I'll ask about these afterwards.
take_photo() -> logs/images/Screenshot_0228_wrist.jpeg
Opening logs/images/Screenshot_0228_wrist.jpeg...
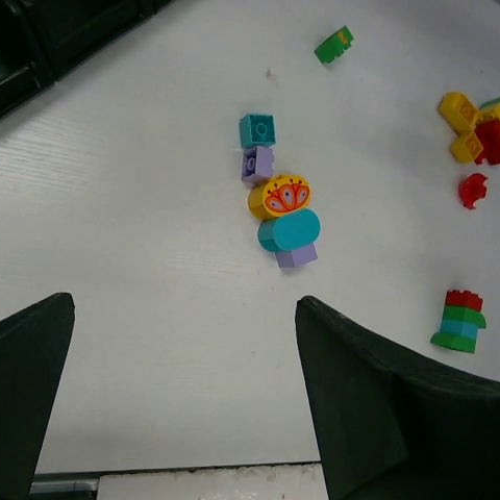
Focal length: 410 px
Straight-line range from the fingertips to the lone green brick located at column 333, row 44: 446 millimeters.
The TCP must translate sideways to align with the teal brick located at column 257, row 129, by 70 millimeters to the right.
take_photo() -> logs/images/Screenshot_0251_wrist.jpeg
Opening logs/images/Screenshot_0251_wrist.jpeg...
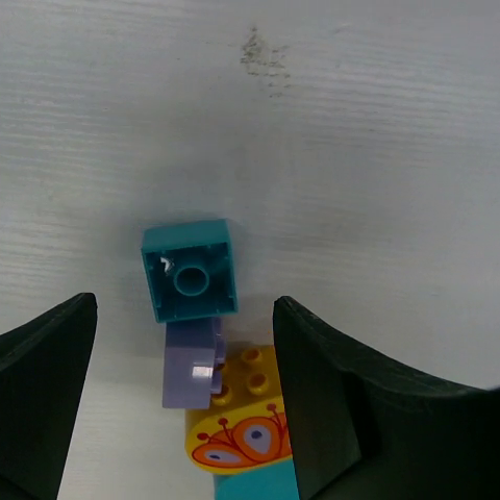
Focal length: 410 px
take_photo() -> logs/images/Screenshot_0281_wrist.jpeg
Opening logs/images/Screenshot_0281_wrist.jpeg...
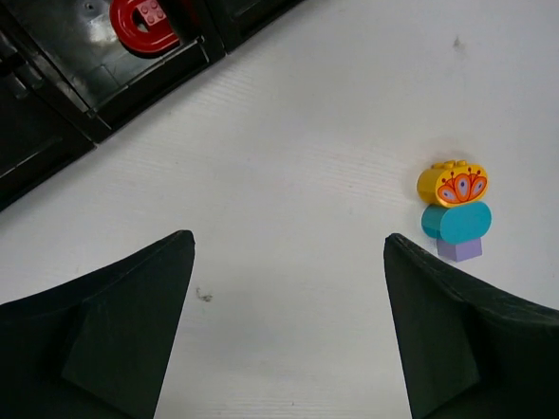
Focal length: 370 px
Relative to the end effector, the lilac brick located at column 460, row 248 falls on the right.
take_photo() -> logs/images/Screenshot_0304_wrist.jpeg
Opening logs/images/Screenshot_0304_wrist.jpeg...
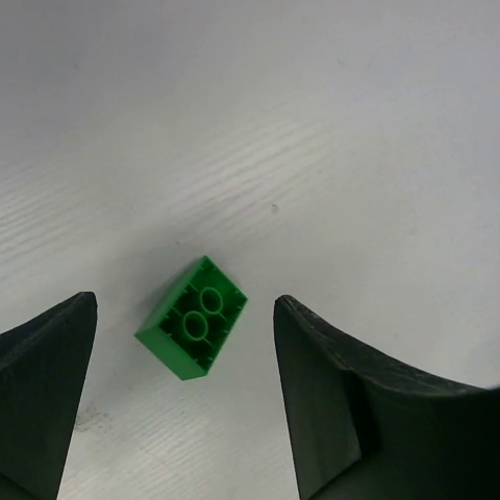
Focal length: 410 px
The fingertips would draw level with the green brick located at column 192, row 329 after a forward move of 8 millimeters.
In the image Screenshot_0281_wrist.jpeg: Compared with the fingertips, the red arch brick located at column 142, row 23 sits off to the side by 117 millimeters to the left.
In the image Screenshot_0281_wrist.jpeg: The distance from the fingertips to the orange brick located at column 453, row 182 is 263 millimeters.
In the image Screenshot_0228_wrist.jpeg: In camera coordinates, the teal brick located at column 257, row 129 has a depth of 440 millimeters.
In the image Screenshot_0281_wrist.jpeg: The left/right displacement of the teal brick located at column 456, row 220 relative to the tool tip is 160 millimeters to the right.
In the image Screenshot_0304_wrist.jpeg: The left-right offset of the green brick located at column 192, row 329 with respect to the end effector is 3 millimeters to the right.
